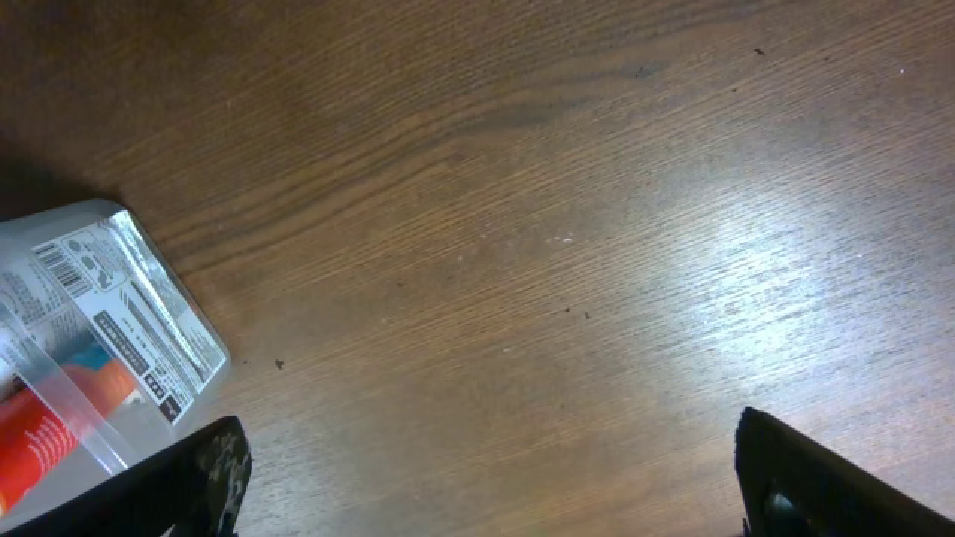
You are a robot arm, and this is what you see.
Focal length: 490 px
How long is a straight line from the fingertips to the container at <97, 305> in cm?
18.6 centimetres.
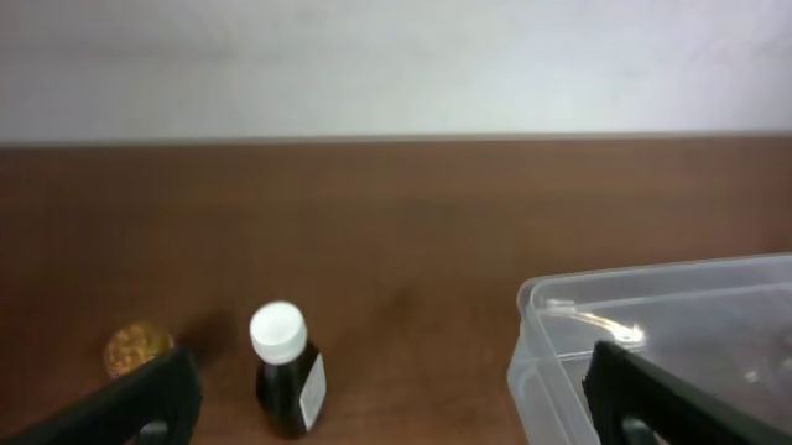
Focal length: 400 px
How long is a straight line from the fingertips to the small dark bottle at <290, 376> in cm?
16.2 centimetres.
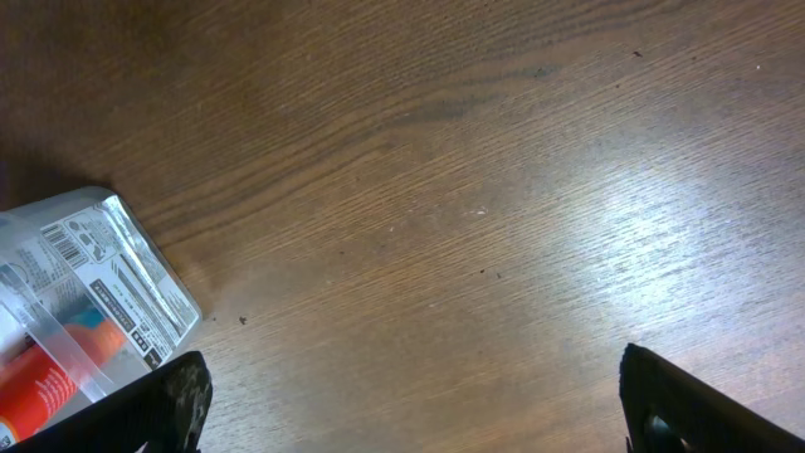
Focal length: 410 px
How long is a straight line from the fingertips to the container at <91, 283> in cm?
18.3 centimetres.
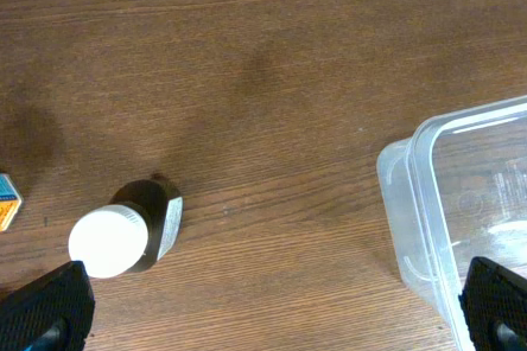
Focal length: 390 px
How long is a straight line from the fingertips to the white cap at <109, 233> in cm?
10.1 centimetres.
